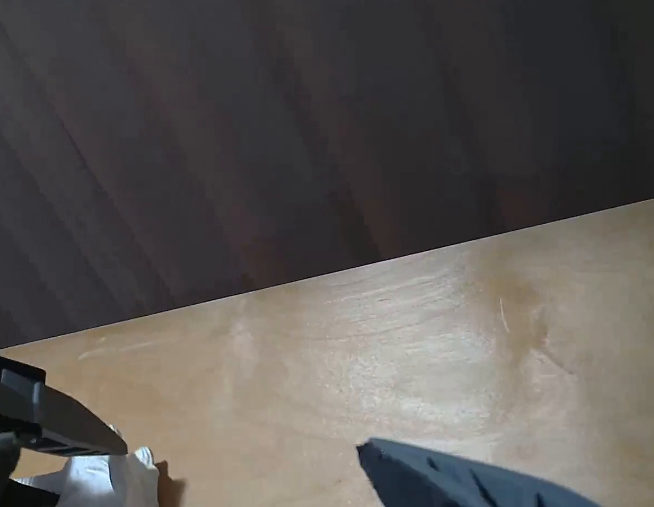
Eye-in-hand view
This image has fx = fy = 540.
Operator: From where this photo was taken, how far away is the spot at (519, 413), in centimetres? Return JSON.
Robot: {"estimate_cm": 25.6}
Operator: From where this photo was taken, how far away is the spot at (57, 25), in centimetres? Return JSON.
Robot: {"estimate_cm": 90.2}
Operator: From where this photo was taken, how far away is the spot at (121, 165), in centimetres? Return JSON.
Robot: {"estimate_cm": 104.6}
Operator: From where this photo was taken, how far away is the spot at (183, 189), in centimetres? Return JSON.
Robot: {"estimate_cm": 105.7}
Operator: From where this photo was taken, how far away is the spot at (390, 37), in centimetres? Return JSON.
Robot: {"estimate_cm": 84.0}
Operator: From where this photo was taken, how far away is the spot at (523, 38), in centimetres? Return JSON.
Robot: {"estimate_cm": 80.4}
